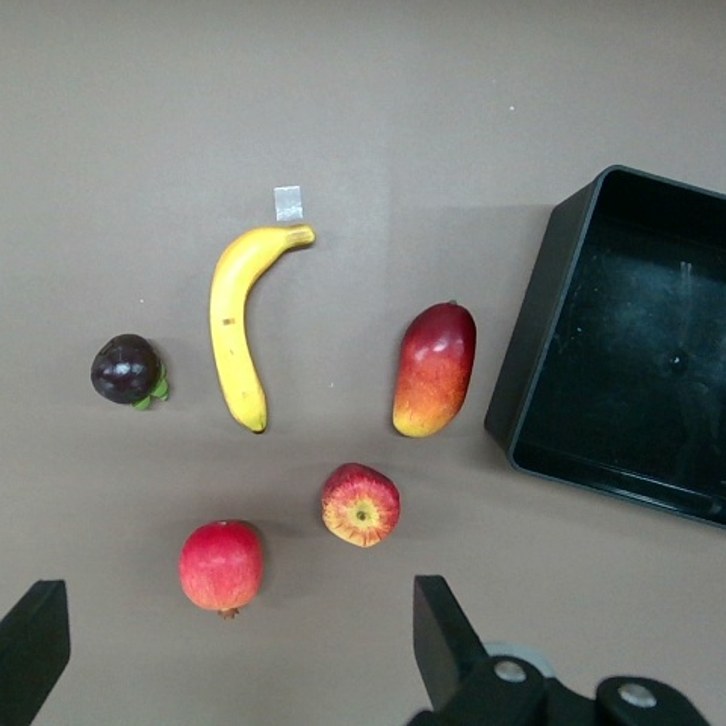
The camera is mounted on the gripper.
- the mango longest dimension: 11.5 centimetres.
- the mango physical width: 6.2 centimetres.
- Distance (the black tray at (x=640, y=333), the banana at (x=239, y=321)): 36.4 centimetres.
